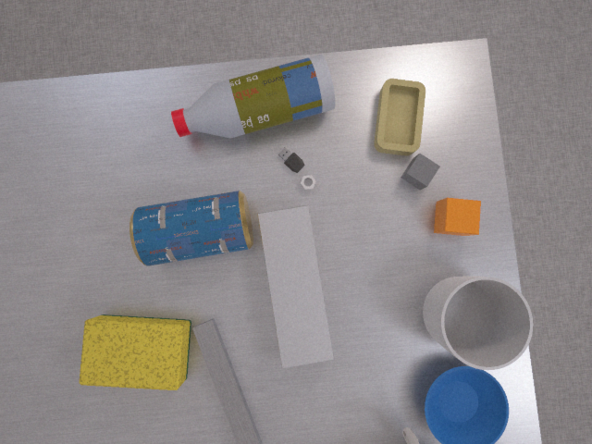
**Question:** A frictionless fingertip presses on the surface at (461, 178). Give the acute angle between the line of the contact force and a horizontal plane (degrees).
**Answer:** Approx. 90°.

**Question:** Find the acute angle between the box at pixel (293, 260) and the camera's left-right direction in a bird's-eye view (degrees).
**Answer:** Approx. 81°.

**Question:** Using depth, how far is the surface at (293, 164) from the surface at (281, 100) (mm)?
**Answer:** Approx. 79 mm.

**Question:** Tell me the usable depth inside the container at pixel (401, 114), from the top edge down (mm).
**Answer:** Approx. 12 mm.

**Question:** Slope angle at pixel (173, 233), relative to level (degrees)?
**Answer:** Approx. 9°.

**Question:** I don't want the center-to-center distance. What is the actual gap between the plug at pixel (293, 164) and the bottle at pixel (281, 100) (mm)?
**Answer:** Approx. 28 mm.

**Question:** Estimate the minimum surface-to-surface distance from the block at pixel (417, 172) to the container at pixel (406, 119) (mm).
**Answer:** Approx. 5 mm.

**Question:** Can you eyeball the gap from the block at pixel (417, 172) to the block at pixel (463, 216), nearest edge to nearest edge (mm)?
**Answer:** Approx. 23 mm.

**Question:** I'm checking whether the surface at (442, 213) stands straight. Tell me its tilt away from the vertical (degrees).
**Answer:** Approx. 2°.

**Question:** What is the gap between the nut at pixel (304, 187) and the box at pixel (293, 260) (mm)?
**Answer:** Approx. 22 mm.

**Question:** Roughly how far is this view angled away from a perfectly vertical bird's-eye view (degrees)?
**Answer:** Approx. 4°.

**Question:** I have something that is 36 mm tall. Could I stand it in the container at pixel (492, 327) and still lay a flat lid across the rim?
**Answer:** Yes.

